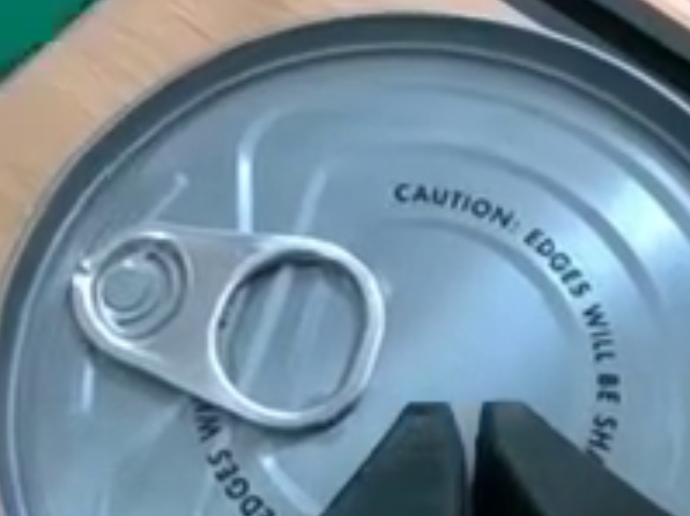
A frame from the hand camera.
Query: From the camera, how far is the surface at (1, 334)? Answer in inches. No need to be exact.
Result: roughly 5 inches
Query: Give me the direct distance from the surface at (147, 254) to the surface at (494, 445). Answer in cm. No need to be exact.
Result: roughly 5 centimetres
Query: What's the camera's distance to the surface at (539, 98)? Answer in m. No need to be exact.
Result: roughly 0.13 metres
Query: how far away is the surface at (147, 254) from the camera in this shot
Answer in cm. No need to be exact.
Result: roughly 12 centimetres
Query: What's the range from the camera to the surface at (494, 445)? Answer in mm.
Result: roughly 95 millimetres
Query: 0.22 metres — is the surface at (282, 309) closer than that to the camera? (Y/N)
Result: Y
